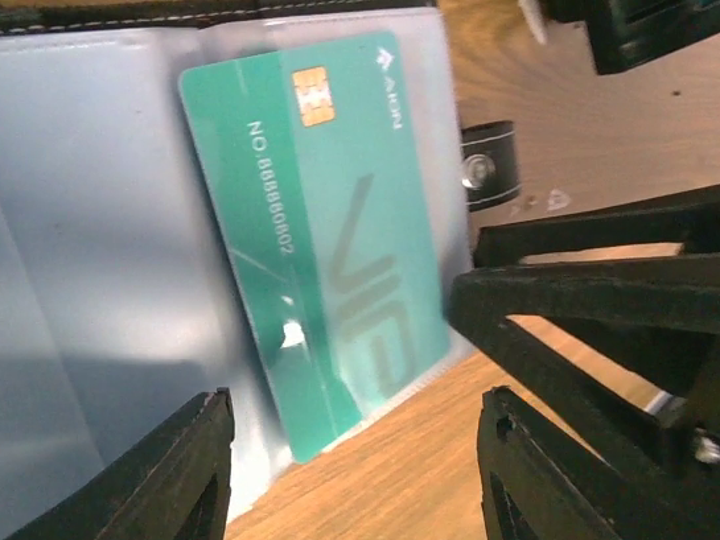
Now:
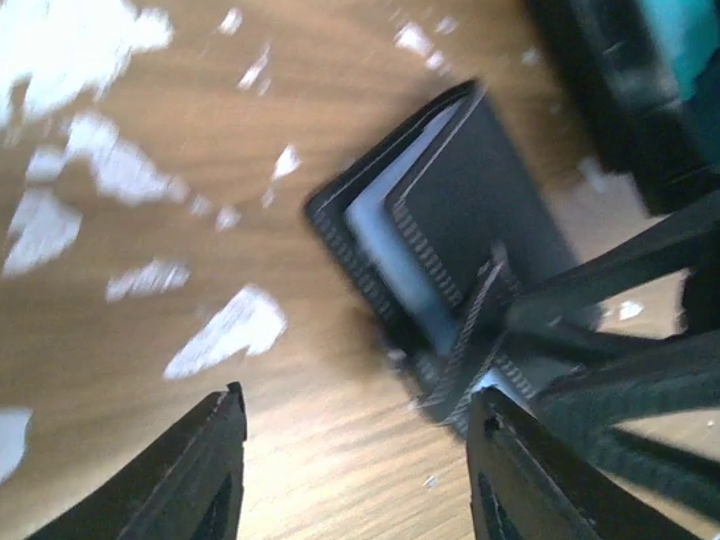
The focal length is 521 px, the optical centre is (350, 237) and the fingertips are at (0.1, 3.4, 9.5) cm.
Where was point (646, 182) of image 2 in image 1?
[601, 34]
